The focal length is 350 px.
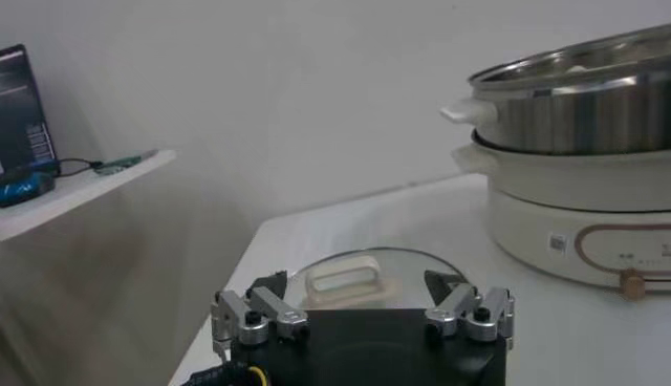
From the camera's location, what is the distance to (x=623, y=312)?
0.31m

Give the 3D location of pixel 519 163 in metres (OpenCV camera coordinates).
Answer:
(0.189, -0.036, 0.354)

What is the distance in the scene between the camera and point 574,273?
1.147 ft

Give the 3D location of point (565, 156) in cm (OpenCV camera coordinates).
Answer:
(20.6, -3.7, 30.8)

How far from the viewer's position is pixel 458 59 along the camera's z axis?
0.67 meters

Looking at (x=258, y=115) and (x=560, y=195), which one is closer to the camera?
(x=560, y=195)

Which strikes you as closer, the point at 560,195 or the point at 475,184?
the point at 560,195

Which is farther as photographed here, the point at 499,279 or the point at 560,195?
the point at 499,279

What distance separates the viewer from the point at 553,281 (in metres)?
0.37

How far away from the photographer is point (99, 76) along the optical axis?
72.8cm

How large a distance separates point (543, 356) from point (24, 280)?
1.18 meters

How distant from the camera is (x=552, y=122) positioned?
12.24 inches

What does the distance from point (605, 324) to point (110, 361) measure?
1171 mm

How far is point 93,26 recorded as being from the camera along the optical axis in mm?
696

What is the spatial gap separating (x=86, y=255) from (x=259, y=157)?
53.3cm

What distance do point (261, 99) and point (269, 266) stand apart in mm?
355

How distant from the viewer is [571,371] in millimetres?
276

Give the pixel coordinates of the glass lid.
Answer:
[362, 276]
